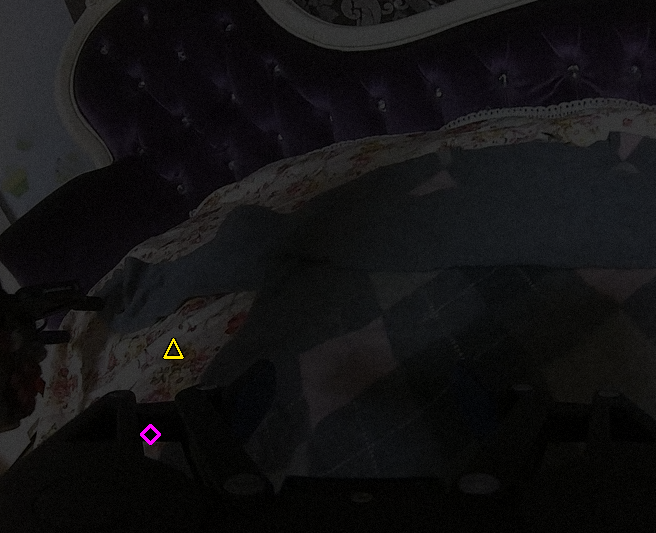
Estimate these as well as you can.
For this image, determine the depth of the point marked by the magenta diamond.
~8.3 cm

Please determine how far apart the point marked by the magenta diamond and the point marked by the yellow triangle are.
~25.7 cm

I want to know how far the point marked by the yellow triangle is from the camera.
~32.2 cm

